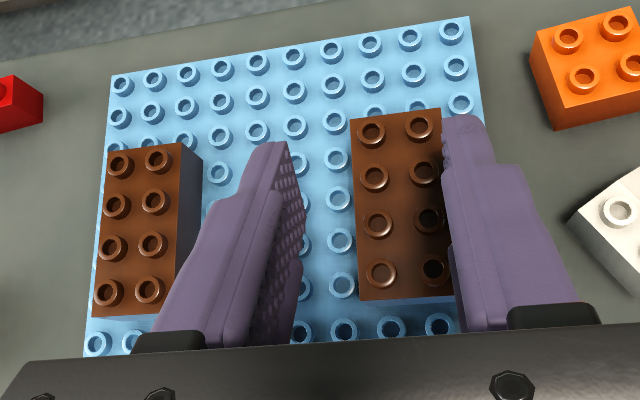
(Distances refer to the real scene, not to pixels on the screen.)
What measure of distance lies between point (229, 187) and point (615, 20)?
15.1 centimetres

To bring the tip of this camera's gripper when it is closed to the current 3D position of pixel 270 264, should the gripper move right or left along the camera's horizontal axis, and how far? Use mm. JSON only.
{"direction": "left", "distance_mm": 26}

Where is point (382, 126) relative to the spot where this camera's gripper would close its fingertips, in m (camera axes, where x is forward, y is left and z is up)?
(0.021, -0.007, 0.016)

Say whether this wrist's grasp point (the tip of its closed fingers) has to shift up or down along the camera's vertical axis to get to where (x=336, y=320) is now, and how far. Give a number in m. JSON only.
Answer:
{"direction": "down", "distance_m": 0.050}

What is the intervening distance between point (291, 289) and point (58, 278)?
13.9 centimetres

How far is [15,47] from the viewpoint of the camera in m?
1.335

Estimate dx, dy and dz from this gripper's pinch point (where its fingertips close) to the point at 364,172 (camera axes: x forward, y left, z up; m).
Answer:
(0.018, 0.000, 0.000)

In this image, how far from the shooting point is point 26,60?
0.261m

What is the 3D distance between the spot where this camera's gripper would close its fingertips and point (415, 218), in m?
0.023

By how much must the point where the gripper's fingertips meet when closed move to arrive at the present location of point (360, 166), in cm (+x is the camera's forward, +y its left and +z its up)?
(2.3, 0.1, 0.3)

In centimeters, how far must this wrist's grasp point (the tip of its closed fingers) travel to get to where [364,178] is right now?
1.7

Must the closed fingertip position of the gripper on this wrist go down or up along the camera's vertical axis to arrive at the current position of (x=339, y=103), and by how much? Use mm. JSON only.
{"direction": "up", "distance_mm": 30}

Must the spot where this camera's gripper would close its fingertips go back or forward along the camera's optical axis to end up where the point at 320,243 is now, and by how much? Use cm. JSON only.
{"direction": "forward", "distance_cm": 3.9}

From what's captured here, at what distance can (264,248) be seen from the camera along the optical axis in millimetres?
109

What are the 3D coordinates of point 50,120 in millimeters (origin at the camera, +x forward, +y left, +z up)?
(246, 129, 38)

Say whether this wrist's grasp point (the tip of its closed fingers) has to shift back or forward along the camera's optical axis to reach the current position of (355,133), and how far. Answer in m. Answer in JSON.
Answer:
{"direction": "forward", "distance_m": 0.027}

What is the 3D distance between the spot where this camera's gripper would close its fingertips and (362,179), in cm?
1.7

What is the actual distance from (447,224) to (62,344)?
161 mm

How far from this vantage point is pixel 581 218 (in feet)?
0.536

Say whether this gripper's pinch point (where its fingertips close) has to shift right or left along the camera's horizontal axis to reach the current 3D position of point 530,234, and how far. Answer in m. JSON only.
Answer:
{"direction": "right", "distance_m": 0.023}
